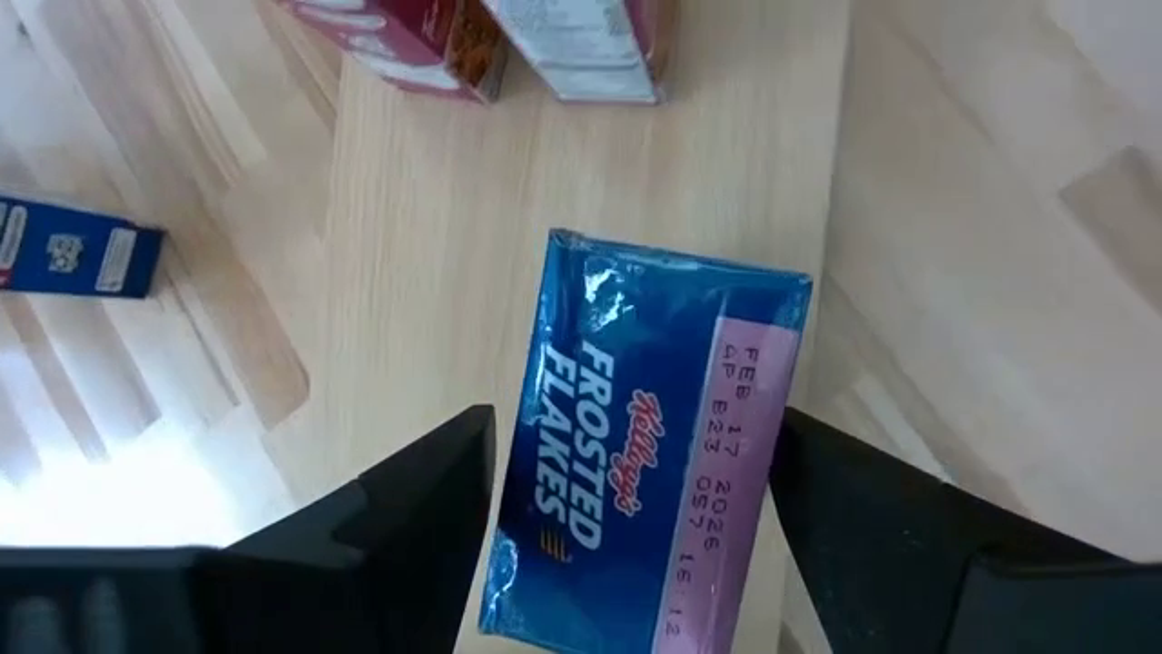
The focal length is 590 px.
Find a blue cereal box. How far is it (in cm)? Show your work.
Position in the image: (667, 329)
Edges: (515, 431), (765, 478)
Span in pixels = √((765 − 515)² + (478 − 431)²) = 254 px
Actual span ≈ 4.0 cm
Distance from the camera = focal length × actual span / span in pixels = 590 × 4.0 / 254 = 9.3 cm
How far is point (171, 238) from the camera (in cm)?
32.0
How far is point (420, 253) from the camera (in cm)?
23.8
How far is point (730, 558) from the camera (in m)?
0.090
